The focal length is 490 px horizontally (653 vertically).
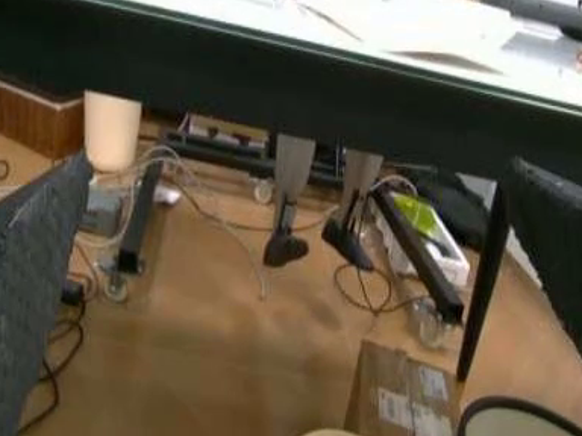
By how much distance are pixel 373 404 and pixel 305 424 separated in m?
0.277

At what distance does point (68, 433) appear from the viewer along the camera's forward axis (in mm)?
1016

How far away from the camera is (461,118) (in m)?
0.288

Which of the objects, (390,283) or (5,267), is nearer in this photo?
(5,267)

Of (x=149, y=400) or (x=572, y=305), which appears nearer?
(x=572, y=305)

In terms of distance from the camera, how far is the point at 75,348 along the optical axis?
1195 mm

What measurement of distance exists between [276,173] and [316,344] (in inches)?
16.05

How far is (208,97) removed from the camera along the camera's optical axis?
10.95 inches

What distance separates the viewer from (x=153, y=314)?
1372 millimetres

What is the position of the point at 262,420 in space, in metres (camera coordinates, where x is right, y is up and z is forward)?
(-0.070, -0.359, 1.199)

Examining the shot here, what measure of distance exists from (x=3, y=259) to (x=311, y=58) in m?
0.211

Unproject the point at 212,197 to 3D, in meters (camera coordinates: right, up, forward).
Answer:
(-0.324, 0.065, 2.004)

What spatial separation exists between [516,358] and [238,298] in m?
0.891

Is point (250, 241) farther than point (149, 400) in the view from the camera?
Yes

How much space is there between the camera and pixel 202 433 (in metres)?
1.118

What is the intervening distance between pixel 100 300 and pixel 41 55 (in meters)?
1.187

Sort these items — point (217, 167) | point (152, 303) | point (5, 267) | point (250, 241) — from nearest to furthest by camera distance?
point (5, 267)
point (152, 303)
point (250, 241)
point (217, 167)

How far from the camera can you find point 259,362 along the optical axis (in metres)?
1.342

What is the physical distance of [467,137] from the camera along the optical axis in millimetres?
295

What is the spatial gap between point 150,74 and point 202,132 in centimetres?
197.2

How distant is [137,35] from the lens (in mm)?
259

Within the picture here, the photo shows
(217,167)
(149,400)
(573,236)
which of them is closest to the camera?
(573,236)

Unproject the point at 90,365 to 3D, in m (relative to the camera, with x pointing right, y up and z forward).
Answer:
(-0.488, -0.269, 1.170)
